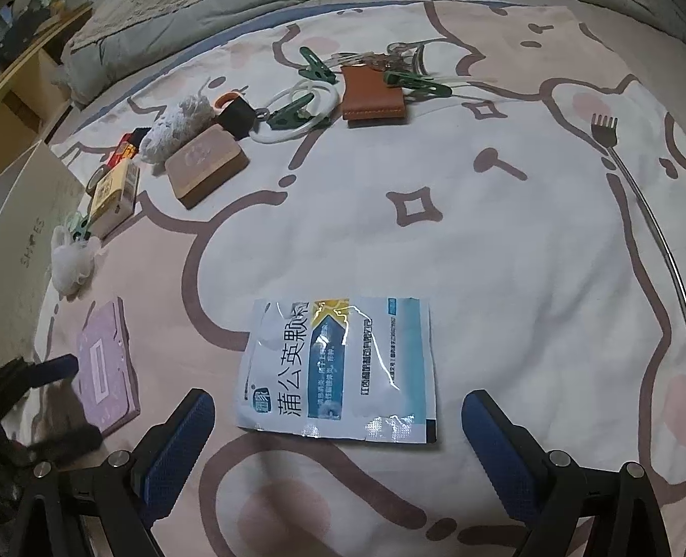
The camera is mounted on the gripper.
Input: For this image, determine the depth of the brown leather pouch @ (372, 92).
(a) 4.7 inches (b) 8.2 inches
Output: b
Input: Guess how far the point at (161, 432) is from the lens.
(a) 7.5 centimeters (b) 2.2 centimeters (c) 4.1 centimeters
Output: a
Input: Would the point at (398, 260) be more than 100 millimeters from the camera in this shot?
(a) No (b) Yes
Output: b
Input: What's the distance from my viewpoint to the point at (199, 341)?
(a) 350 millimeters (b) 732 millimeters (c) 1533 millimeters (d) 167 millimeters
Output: d
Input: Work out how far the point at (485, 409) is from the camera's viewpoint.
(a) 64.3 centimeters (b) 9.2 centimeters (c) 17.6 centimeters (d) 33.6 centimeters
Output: b
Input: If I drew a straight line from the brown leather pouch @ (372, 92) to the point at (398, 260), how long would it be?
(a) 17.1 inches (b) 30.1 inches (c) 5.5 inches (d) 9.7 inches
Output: c
